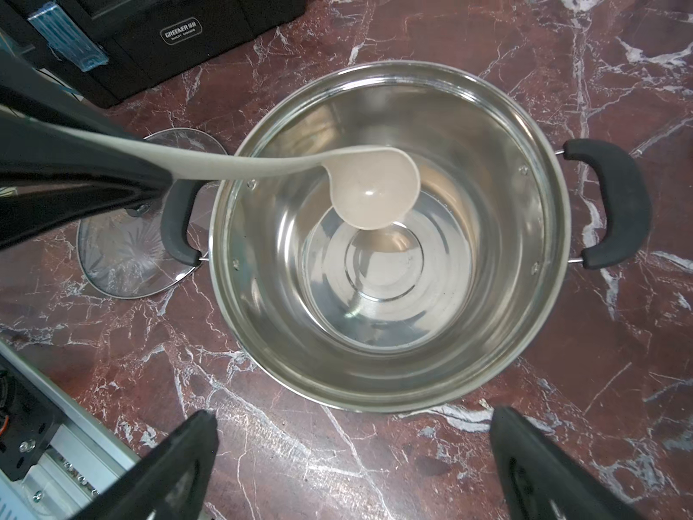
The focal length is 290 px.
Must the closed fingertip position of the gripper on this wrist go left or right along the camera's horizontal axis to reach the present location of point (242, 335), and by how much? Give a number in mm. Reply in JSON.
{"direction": "left", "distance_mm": 74}

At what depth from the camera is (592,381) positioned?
0.254m

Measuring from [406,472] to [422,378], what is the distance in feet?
0.389

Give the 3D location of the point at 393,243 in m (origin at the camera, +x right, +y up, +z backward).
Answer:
(0.052, 0.017, -0.326)

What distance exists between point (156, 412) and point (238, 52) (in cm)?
50.2

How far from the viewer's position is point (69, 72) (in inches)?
17.09

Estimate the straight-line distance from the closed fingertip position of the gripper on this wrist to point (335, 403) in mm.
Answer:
92

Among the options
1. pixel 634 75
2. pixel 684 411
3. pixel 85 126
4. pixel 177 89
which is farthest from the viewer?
pixel 177 89

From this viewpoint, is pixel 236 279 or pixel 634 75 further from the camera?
pixel 634 75

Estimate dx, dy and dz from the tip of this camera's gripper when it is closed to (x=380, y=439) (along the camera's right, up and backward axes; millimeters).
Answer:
(30, -107, -179)

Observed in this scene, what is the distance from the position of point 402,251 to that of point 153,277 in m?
0.316

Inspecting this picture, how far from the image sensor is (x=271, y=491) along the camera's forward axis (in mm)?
281

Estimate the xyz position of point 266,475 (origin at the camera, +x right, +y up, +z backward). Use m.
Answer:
(-0.077, -0.194, -0.286)

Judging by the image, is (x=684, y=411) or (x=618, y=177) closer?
(x=618, y=177)

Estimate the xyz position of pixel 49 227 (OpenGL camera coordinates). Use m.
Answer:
(-0.112, 0.011, -0.111)

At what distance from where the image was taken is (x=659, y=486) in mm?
226

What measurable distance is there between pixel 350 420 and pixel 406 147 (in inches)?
10.14

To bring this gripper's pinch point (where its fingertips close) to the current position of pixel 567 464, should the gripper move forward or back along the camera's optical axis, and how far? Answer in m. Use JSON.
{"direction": "back", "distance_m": 0.030}

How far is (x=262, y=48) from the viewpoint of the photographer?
18.56 inches

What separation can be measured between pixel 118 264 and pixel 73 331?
93mm

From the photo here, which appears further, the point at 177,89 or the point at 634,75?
the point at 177,89

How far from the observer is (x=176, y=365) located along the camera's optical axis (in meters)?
0.339

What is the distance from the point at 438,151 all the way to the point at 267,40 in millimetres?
377

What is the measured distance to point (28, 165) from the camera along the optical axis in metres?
0.081

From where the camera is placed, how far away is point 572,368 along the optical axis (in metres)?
0.259

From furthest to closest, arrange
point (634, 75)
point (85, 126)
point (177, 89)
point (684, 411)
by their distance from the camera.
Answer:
point (177, 89) > point (634, 75) > point (684, 411) > point (85, 126)

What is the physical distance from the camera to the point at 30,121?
0.279 ft
